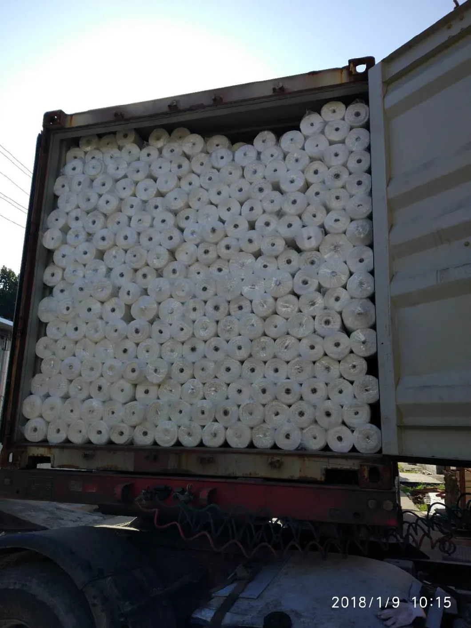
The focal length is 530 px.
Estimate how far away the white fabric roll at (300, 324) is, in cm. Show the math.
Endpoints: (287, 326), (314, 326)
Real size ~ 15.4 cm
Size in the image = 314 - 287 = 27 px
Depth = focal length * real size / size in the image = 530 * 15.4 / 27 = 302.3 cm
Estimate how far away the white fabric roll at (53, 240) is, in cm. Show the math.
Endpoints: (42, 239), (64, 239)
Real size ~ 16.0 cm
Size in the image = 64 - 42 = 22 px
Depth = focal length * real size / size in the image = 530 * 16.0 / 22 = 385.5 cm
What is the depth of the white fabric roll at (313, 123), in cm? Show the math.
Endpoints: (299, 124), (324, 124)
Real size ~ 15.8 cm
Size in the image = 324 - 299 = 25 px
Depth = focal length * real size / size in the image = 530 * 15.8 / 25 = 335.0 cm
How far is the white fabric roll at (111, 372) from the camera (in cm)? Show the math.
Endpoints: (112, 358), (112, 382)
Real size ~ 15.7 cm
Size in the image = 382 - 358 = 24 px
Depth = focal length * real size / size in the image = 530 * 15.7 / 24 = 346.7 cm
